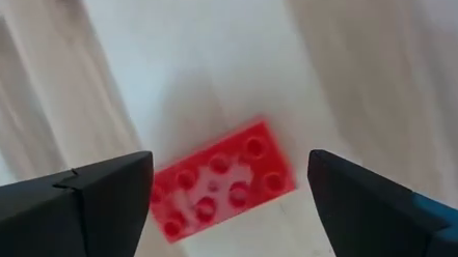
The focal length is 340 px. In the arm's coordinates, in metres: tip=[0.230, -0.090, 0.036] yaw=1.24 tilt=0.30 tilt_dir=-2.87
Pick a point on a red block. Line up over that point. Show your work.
Red block: pixel (234, 175)
Spot straight below the gripper: (237, 146)
Offset right in the picture ≈ -0.001 m
Offset up in the picture ≈ -0.012 m
Picture right, in the arm's axes = (cos(yaw), sin(yaw)) = (cos(1.24), sin(1.24)) = (0.325, 0.946)
Picture up, in the arm's axes = (-sin(yaw), cos(yaw)) = (-0.946, 0.325)
Move = offset right * picture right + offset up * picture up = -0.001 * (0.325, 0.946) + (-0.012) * (-0.946, 0.325) = (0.011, -0.005) m
New position = tip + move = (0.230, -0.090) + (0.011, -0.005) = (0.241, -0.095) m
Length of the move = sqrt(0.011^2 + (-0.005)^2) = 0.012 m
Lined up to begin with (within 0.02 m)? 0.012 < 0.02, so yes
